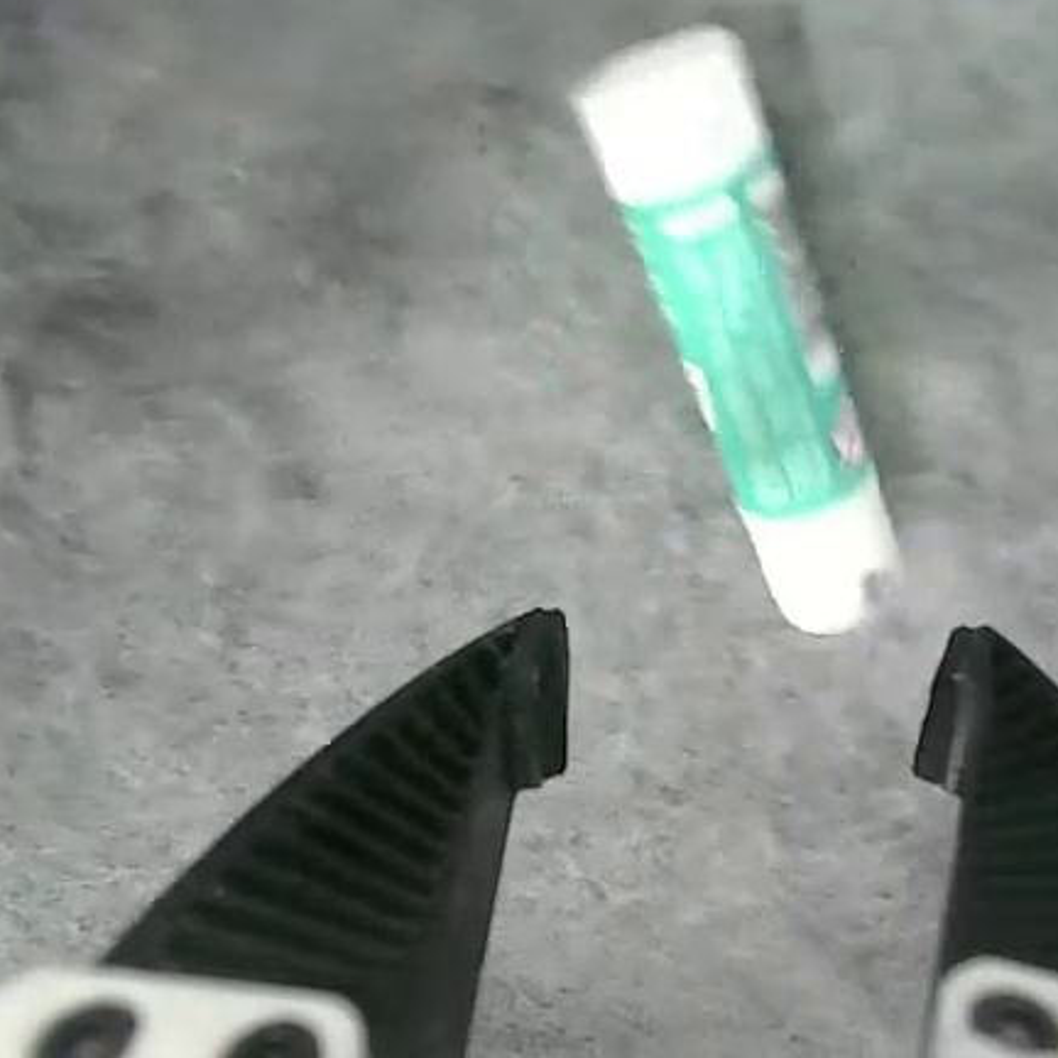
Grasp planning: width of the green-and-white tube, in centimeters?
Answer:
2.0 cm
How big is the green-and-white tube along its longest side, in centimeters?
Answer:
9.2 cm
